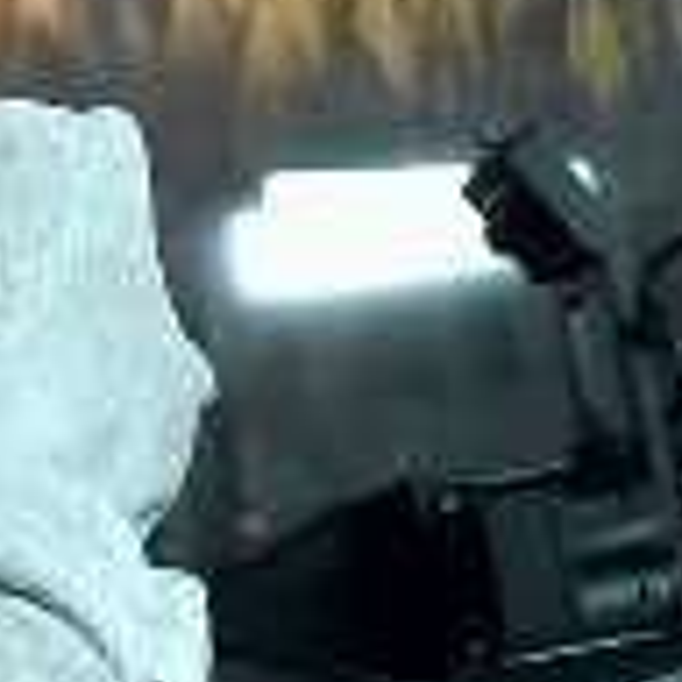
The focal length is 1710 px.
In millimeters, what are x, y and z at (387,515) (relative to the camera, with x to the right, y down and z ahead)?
(17, 62, 616)

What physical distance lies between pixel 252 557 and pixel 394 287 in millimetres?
128

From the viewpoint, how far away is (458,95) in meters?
0.69

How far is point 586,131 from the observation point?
750 mm

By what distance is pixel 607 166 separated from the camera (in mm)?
757

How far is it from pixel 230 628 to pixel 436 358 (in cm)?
15.3

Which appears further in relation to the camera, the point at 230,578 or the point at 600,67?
the point at 600,67

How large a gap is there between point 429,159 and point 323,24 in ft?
0.23

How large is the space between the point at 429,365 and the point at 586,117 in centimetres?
15.7

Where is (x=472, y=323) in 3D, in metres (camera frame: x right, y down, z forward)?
(0.050, -0.007, 0.678)

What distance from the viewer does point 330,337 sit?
615 millimetres

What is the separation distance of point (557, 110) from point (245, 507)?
0.837 ft

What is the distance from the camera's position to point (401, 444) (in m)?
0.64

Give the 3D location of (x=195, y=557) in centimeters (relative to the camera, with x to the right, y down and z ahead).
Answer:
(-4.7, 7.0, 55.1)

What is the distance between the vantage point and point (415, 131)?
669 millimetres

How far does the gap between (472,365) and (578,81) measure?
0.15 meters

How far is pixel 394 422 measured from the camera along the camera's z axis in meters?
0.63

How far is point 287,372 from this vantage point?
596mm

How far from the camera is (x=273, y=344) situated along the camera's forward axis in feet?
1.95
